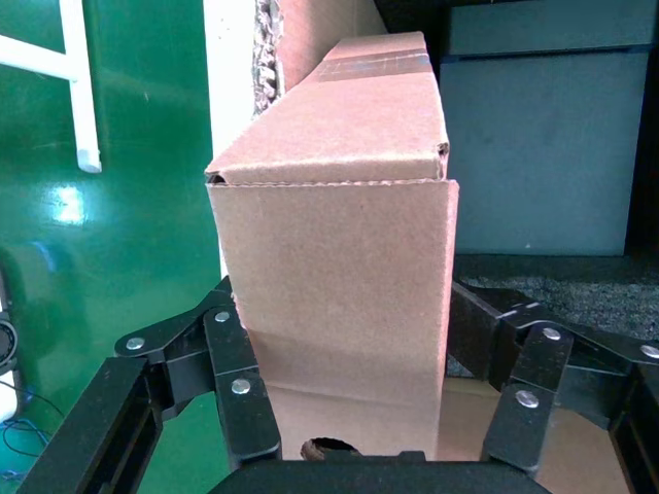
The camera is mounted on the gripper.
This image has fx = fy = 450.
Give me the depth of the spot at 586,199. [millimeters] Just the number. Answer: 385
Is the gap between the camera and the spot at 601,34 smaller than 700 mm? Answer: Yes.
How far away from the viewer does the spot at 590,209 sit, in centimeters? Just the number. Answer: 38.5
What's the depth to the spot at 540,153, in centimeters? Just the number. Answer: 38.8
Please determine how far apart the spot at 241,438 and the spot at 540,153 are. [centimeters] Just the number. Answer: 38.1
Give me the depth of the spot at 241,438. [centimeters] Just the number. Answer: 8.4
